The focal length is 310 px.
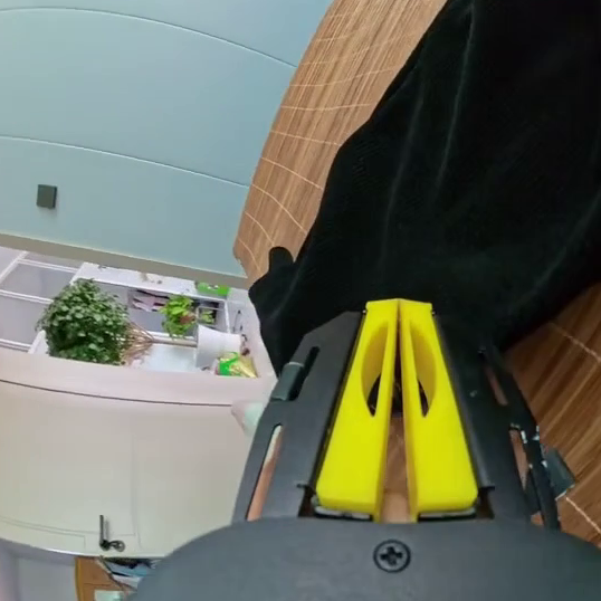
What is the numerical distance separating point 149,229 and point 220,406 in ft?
6.03

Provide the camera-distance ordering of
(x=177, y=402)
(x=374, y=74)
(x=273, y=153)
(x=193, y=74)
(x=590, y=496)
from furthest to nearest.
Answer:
(x=177, y=402), (x=193, y=74), (x=273, y=153), (x=374, y=74), (x=590, y=496)

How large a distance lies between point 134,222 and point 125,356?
275.7 cm

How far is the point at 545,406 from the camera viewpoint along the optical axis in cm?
19.8

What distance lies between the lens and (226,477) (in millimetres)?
2500

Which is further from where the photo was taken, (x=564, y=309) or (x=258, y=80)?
(x=258, y=80)

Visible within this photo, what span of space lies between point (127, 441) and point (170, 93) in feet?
8.39

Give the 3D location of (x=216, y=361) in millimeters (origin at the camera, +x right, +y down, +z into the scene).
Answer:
(-1137, 779, 4155)

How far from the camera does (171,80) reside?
1.60m

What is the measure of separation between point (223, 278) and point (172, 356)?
243.6cm

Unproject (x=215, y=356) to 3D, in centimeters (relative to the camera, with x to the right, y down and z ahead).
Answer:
(-114.8, 71.9, 415.1)

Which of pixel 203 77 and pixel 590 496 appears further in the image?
pixel 203 77

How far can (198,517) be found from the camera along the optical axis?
83.97 inches

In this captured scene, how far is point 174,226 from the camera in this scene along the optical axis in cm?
210.8

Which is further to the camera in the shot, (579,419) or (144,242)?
(144,242)

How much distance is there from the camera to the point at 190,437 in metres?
2.69

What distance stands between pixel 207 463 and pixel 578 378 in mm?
2923

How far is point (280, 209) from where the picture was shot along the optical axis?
0.90m

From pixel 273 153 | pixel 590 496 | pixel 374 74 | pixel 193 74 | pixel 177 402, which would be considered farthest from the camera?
pixel 177 402

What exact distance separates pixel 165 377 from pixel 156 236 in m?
1.65

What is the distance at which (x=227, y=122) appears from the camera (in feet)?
6.04

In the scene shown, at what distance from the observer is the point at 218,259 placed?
233.9 cm

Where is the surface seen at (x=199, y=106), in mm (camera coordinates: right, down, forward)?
(-687, -1158, 1738)
